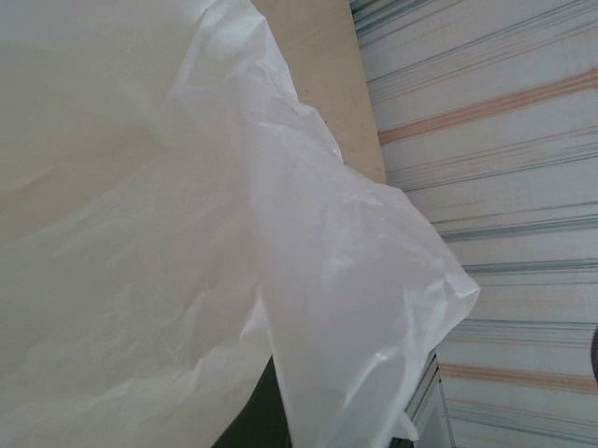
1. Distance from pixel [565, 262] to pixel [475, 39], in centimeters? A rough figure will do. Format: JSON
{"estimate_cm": 42}
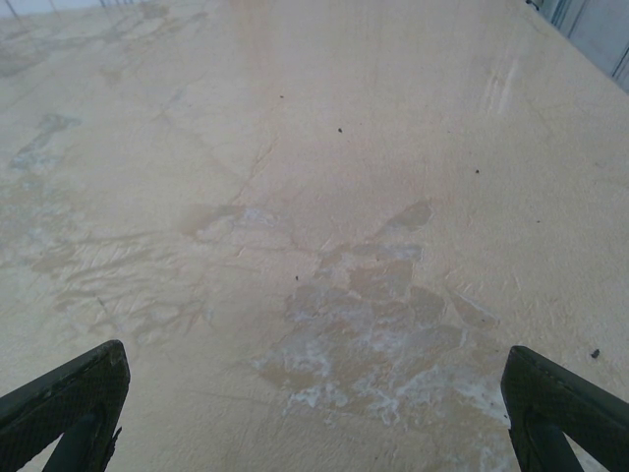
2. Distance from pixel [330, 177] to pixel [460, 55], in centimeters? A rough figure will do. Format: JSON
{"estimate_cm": 16}
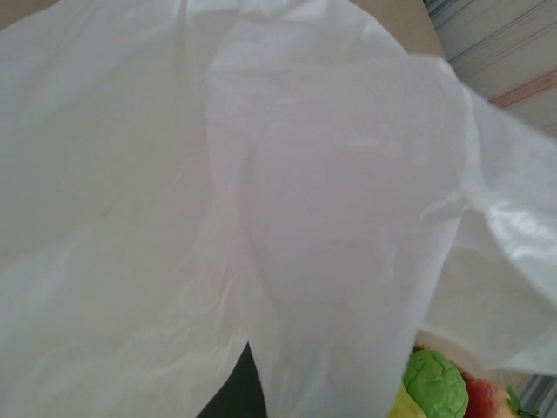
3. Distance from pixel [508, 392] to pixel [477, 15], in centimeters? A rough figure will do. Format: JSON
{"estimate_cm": 62}
